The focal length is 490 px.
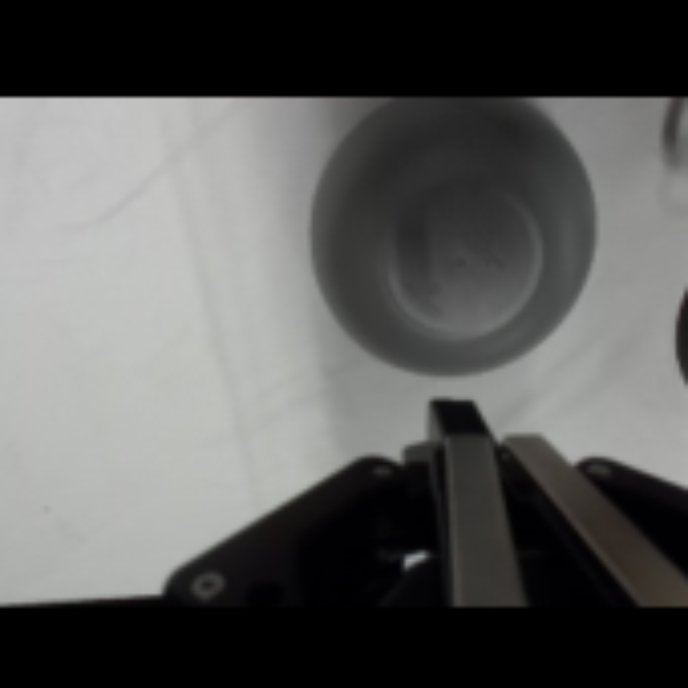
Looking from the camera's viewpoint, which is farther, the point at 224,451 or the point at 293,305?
the point at 224,451

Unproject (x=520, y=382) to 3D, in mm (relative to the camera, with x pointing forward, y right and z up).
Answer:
(344, 125, -28)

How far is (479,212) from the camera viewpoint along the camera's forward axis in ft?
0.809

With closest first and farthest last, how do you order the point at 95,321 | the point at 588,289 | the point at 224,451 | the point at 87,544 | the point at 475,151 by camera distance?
the point at 475,151, the point at 588,289, the point at 95,321, the point at 224,451, the point at 87,544

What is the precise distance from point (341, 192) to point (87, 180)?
171 mm

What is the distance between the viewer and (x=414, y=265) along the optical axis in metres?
0.255

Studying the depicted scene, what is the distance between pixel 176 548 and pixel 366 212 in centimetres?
33.1

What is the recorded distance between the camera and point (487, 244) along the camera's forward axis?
0.251 metres

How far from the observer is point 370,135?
0.271 m

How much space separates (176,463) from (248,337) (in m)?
0.126

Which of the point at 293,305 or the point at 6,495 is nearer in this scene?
the point at 293,305

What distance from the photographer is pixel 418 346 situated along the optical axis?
0.898 ft

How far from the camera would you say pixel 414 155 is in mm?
252

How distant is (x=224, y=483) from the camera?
391 mm

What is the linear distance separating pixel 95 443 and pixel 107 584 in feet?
0.486

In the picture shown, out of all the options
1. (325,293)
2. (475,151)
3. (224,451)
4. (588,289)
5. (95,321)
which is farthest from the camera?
(224,451)

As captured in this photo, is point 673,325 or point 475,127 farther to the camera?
point 673,325

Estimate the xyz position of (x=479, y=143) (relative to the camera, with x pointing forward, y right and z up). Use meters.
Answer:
(0.251, 0.069, 0.102)

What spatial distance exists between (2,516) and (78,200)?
11.13 inches

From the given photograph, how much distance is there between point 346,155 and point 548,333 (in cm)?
15.6

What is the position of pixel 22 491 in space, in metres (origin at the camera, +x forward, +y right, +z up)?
(0.408, -0.265, -0.122)

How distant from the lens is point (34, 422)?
0.384m

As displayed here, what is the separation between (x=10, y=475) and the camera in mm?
403
